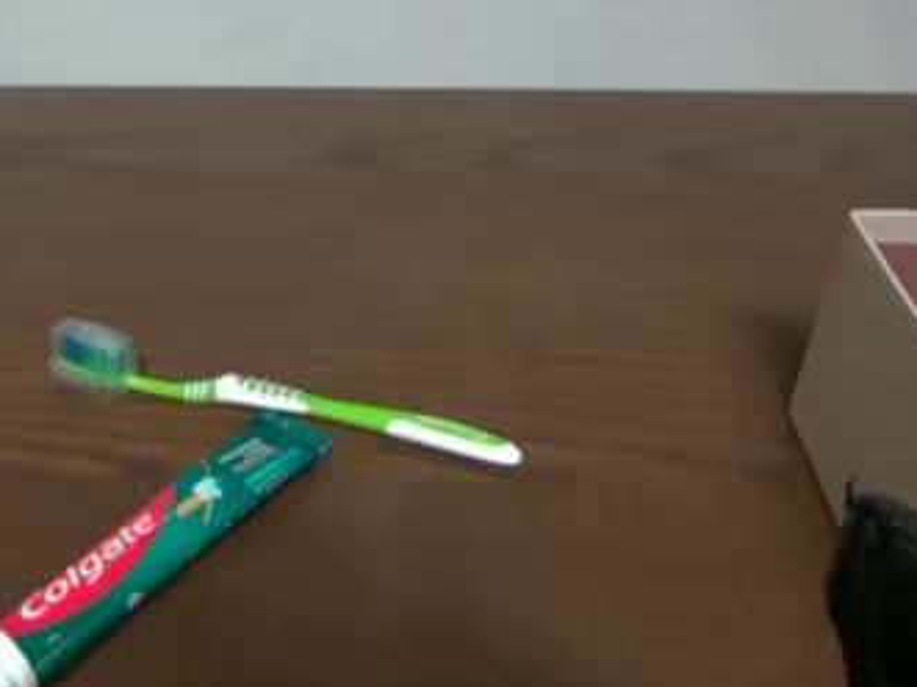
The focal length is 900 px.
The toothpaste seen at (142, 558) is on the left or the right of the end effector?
left
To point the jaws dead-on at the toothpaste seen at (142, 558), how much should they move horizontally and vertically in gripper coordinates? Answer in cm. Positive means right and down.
(-7.3, 13.8)
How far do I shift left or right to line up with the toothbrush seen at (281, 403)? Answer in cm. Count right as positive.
-3.9
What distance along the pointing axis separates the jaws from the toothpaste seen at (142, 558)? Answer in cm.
13.1
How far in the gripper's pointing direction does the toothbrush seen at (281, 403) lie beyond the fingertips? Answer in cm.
21.0
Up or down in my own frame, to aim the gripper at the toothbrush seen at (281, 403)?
down
